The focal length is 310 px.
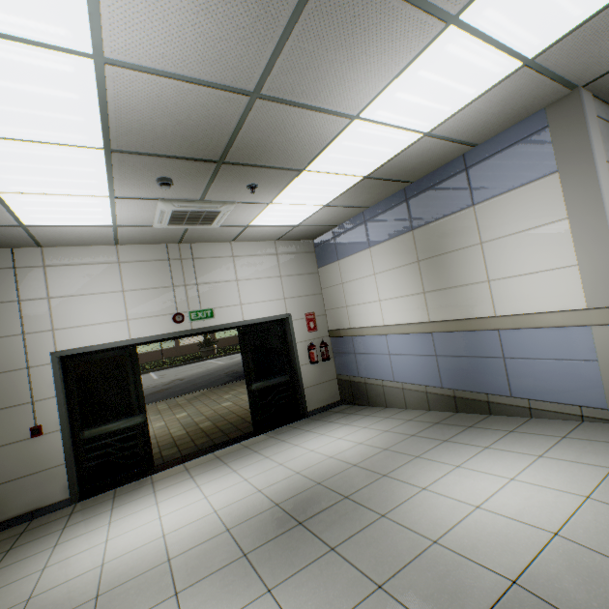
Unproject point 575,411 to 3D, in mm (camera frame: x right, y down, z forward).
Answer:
(2945, 1158, 3358)

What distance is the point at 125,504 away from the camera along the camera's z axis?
4108mm

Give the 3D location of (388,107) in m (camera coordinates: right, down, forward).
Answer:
(0.76, -1.78, 2.79)

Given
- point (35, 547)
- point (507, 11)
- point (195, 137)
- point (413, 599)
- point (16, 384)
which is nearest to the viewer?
point (413, 599)

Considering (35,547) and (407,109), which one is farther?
(35,547)

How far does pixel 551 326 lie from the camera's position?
11.2 ft

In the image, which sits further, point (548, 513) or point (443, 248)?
point (443, 248)

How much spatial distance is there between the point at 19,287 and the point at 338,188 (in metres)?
4.94

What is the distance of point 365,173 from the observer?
4103mm

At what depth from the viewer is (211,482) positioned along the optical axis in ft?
13.6

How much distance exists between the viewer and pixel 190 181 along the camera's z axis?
11.5 feet

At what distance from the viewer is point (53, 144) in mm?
2541

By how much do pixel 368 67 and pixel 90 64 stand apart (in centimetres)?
184

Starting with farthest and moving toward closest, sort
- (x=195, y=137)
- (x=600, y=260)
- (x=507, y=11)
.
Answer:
1. (x=600, y=260)
2. (x=195, y=137)
3. (x=507, y=11)

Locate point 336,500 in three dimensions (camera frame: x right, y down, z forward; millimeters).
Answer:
(303, 1829, 2904)

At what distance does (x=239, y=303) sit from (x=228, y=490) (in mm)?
3409

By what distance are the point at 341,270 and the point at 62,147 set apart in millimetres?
4899

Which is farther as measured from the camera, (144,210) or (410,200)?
(410,200)

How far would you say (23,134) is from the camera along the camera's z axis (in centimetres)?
236

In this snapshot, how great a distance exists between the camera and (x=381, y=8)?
1828 millimetres

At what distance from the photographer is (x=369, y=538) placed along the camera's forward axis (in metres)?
2.25

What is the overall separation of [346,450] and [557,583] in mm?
2685

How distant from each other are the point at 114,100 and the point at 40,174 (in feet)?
4.48
